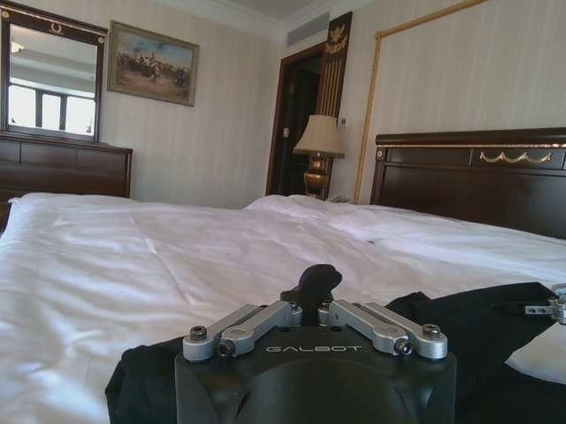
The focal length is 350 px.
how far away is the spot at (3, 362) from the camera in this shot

about 34.3 cm

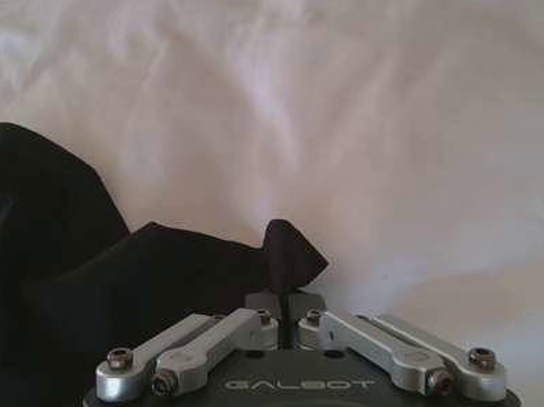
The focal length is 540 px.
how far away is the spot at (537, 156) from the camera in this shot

about 25.0 cm

